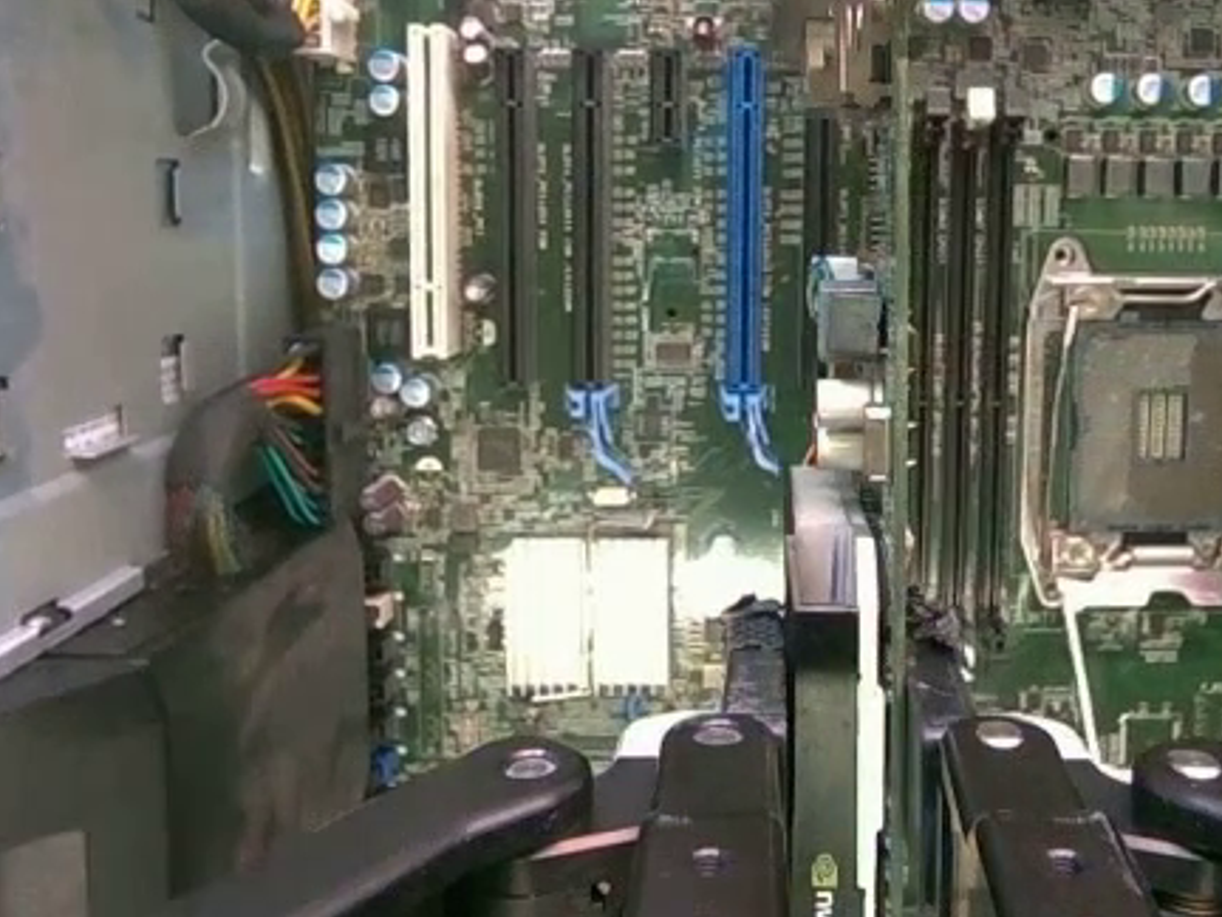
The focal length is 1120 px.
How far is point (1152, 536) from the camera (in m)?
0.309
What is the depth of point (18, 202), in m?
0.191
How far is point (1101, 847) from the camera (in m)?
0.086
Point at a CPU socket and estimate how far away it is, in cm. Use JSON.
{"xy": [1158, 375], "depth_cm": 30.7}
